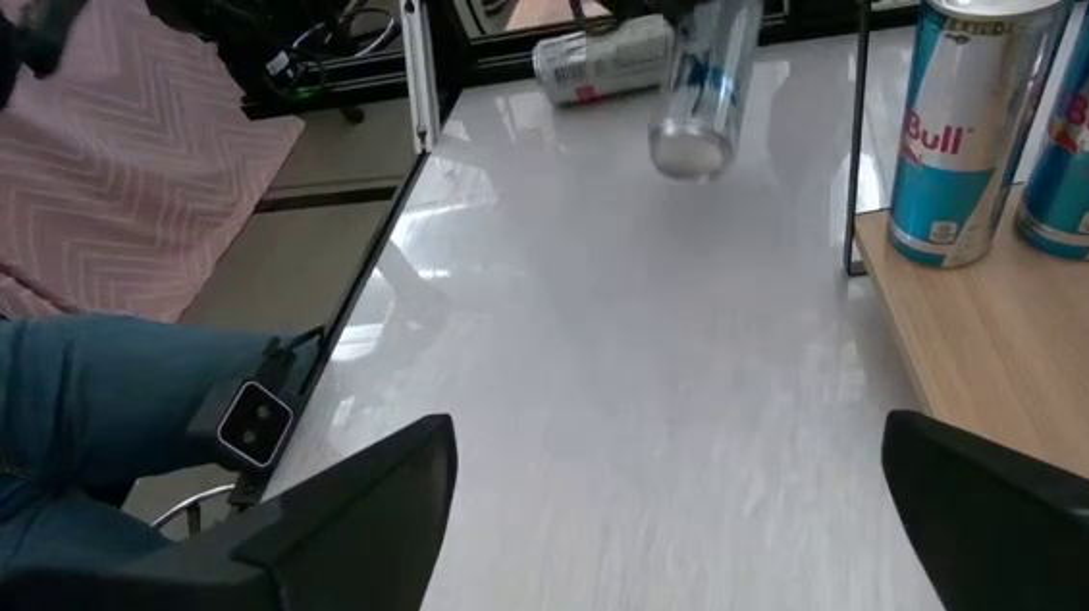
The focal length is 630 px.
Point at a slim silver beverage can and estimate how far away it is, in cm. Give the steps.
Pixel: (696, 126)
Edges: (669, 79), (746, 94)
Span in the image = √((746 - 669)² + (94 - 79)²) = 78 px
Actual span ≈ 5.2 cm
Depth = focal length · actual span / span in the image = 630 · 5.2 / 78 = 42.0 cm
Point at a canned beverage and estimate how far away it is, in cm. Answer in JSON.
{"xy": [987, 39], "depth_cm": 23.1}
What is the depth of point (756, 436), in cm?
34.4
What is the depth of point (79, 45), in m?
1.717
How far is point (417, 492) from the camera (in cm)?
8.9
